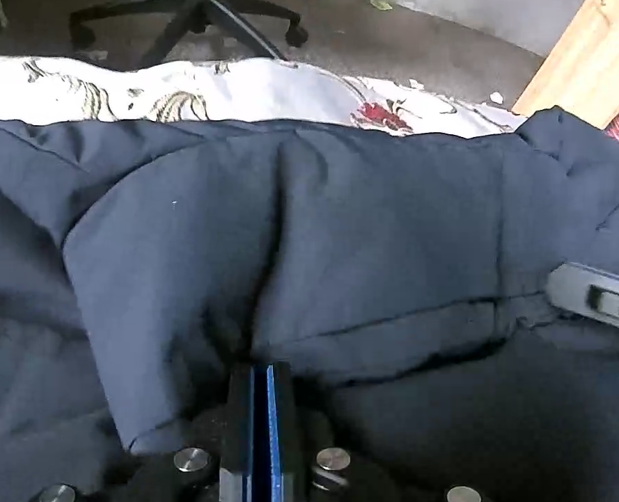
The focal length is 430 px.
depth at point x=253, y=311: 119 millimeters.
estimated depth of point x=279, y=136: 136 millimeters.
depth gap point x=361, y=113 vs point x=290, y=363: 152 millimeters.
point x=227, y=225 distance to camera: 114 millimeters.
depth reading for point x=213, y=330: 106 millimeters.
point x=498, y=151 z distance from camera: 183 millimeters.
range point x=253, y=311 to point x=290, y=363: 19 millimeters.
